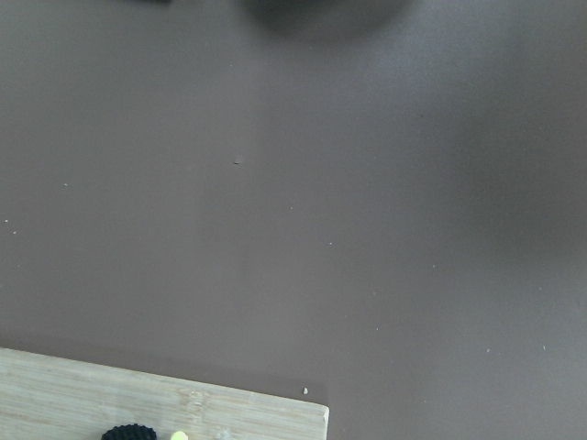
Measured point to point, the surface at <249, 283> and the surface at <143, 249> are 81mm apart.
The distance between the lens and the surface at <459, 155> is 274mm.
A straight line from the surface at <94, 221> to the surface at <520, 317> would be 297mm long.
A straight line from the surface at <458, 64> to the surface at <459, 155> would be 60mm long.
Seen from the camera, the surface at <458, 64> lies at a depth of 277mm.
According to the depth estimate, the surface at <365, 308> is 279mm from the camera.
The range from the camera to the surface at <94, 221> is 311mm.
